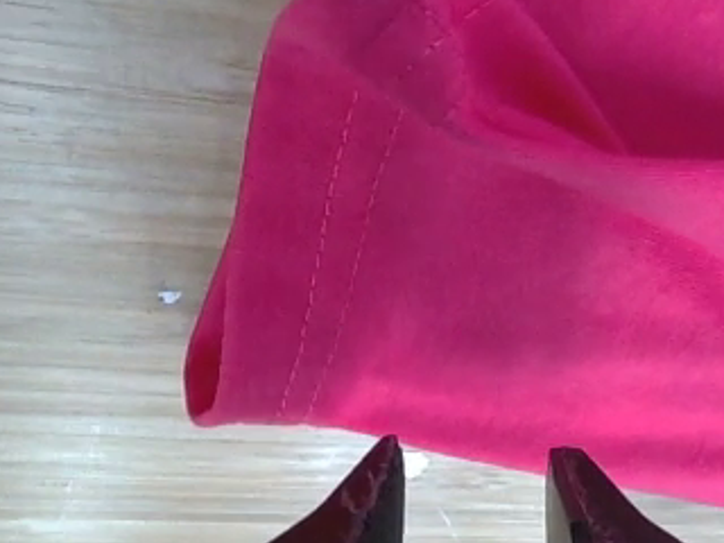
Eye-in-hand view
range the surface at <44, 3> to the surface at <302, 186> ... 4.2 centimetres
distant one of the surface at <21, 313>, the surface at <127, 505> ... the surface at <127, 505>
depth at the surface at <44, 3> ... 13.1 centimetres
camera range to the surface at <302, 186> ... 14.3 centimetres
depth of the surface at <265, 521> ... 18.8 centimetres
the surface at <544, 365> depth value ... 16.3 centimetres
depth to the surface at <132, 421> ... 17.2 centimetres
